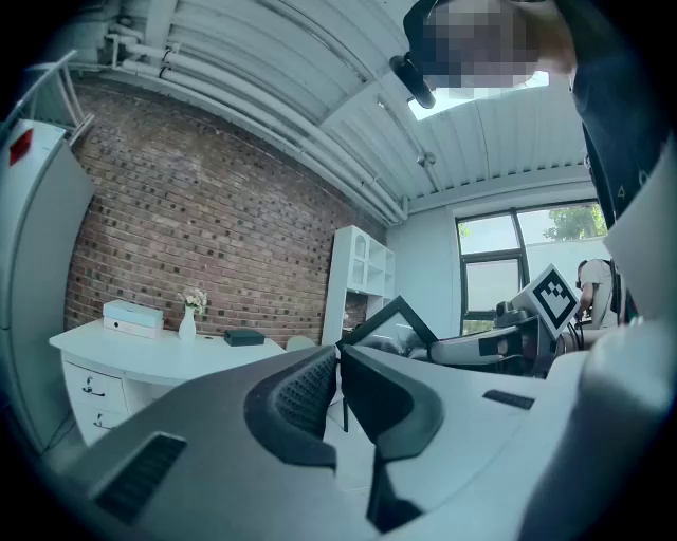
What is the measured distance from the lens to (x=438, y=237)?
2.283 metres

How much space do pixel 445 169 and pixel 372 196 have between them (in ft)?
3.869

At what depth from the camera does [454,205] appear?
2.185 metres

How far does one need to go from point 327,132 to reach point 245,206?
1.273m

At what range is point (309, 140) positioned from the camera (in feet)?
4.450

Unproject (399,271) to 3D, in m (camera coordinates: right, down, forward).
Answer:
(0.987, 0.029, 2.545)

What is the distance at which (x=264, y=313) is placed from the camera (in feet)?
4.199

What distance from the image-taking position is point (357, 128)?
1.478 metres

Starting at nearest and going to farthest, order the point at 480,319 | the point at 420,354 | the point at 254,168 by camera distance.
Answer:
the point at 420,354 < the point at 254,168 < the point at 480,319

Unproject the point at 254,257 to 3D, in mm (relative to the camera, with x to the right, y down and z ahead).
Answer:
(-716, -101, 1251)

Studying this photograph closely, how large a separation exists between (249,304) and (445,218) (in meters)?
2.917

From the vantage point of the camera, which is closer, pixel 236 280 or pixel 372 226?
pixel 236 280

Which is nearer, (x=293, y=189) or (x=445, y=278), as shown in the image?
(x=293, y=189)

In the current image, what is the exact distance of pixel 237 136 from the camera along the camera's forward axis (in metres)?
1.109

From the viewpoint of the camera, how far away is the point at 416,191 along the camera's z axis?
2.463m

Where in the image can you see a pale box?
[132, 314]

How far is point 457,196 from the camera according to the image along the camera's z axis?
209.3 cm

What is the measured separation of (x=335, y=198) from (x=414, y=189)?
143.2cm
